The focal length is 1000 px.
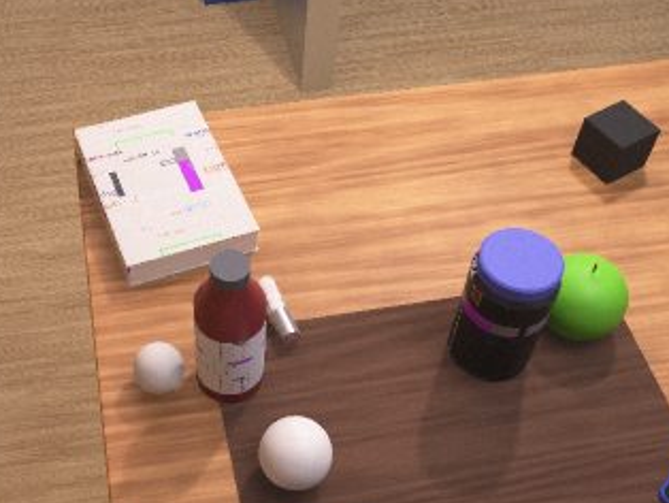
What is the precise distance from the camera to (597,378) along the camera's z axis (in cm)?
87.3

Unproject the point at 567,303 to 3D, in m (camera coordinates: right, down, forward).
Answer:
(0.190, 0.044, 0.851)

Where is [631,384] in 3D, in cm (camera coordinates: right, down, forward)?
(24.7, 11.3, 87.2)

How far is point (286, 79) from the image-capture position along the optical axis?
2299mm

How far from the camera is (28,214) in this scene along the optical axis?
1.981 meters

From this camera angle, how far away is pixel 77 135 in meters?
0.968

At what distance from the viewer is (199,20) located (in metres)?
2.415

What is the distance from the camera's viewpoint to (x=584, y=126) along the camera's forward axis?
101.3 cm

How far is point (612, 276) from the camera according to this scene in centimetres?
85.9

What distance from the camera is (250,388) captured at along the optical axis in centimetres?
81.7

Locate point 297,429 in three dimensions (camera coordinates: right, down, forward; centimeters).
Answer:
(-2.8, 13.4, 75.0)

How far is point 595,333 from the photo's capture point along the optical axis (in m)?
0.862

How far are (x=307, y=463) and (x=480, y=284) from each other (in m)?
0.191
